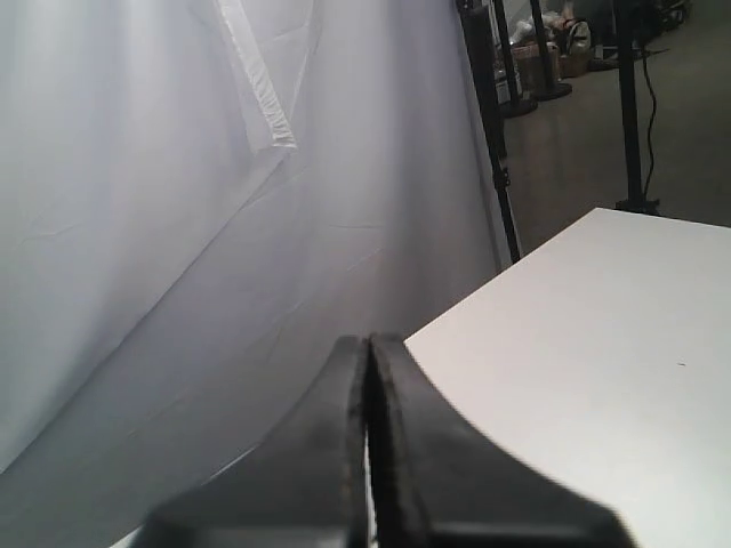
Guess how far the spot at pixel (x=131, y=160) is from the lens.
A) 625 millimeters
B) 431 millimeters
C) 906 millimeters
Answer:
C) 906 millimeters
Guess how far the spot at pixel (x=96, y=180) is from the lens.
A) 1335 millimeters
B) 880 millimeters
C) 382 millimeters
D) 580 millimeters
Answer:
B) 880 millimeters
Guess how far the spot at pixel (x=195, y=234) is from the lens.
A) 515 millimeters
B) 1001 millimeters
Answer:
B) 1001 millimeters
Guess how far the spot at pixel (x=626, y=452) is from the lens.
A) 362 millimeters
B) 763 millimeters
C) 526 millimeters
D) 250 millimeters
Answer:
C) 526 millimeters
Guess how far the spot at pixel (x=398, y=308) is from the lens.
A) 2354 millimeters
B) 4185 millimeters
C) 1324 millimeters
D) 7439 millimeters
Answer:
C) 1324 millimeters
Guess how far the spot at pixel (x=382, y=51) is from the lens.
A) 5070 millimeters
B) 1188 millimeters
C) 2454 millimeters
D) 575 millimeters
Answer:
B) 1188 millimeters
